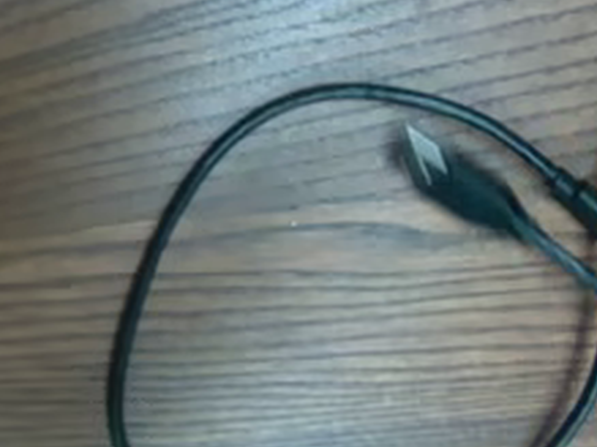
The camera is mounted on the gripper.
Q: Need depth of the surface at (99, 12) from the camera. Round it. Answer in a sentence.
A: The distance from the camera to the surface at (99, 12) is 0.25 m.
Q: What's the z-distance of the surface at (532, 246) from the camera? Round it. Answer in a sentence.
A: In camera coordinates, the surface at (532, 246) has a depth of 0.29 m.
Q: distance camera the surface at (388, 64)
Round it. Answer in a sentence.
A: Along the camera's viewing axis, the surface at (388, 64) is 0.27 m out.
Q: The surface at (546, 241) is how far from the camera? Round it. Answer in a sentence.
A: The depth of the surface at (546, 241) is 0.29 m.
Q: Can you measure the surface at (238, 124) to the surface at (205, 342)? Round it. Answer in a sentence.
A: From the surface at (238, 124) to the surface at (205, 342) it is 0.07 m.
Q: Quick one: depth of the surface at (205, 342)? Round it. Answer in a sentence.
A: The surface at (205, 342) has a depth from the camera of 0.27 m.
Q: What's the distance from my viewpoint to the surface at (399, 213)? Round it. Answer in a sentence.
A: The distance from the camera to the surface at (399, 213) comes out to 0.28 m.
